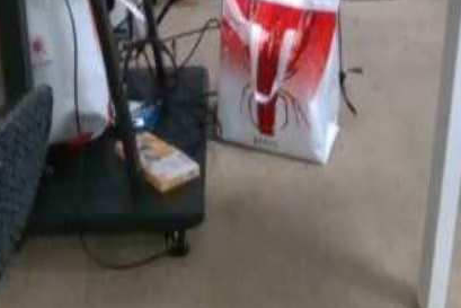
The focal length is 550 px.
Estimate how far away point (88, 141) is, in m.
1.221
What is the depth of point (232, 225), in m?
1.125
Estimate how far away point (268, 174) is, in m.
1.290
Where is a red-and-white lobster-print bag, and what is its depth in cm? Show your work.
Pixel: (281, 31)
Edge pixels: (220, 67), (339, 72)
Size in pixels = sqrt((339 - 220)^2 + (72 - 67)^2) = 119 px
Actual size ≈ 28.7 cm
Depth = focal length * actual size / size in pixels = 550 * 28.7 / 119 = 132.6 cm
